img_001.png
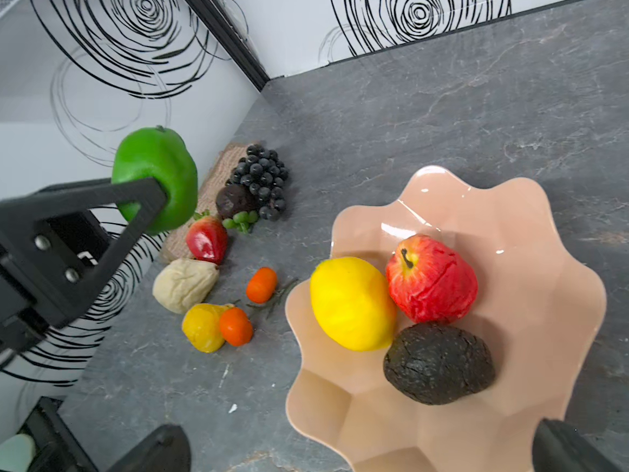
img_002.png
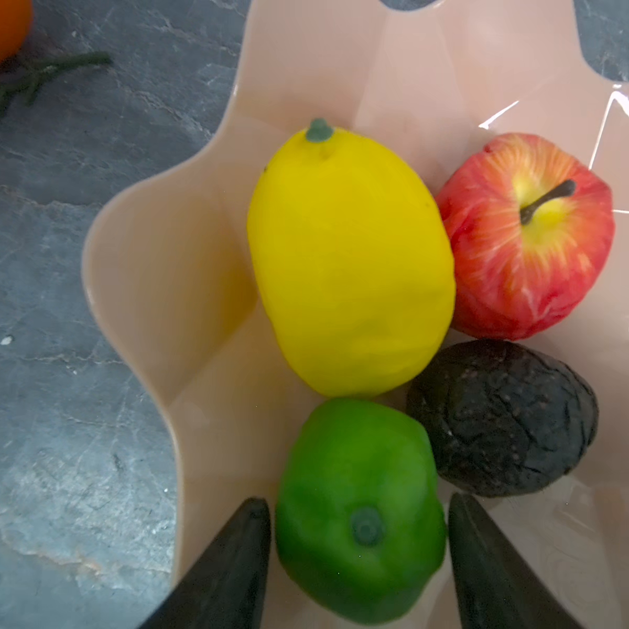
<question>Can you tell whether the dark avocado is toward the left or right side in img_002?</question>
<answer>Right.</answer>
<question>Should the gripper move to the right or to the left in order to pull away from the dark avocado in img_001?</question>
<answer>Left.</answer>
